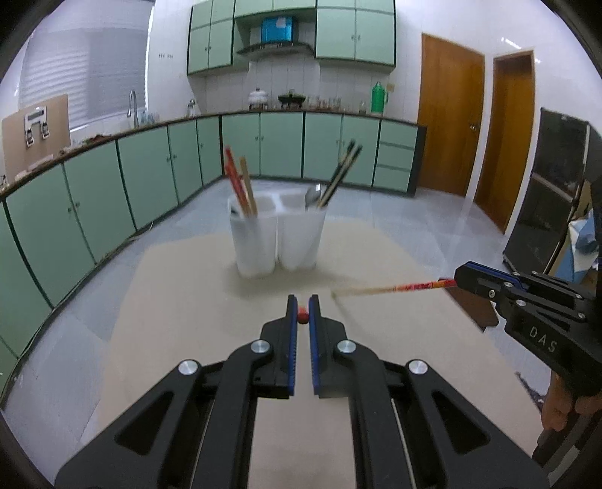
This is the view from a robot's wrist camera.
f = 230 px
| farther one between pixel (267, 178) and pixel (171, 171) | pixel (267, 178) |
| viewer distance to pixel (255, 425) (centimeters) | 18 |
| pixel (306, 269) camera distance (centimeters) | 41 |
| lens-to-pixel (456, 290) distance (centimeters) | 73 |
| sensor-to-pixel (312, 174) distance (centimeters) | 231 |
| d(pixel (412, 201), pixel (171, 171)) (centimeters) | 226 |
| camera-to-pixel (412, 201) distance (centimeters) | 214 |
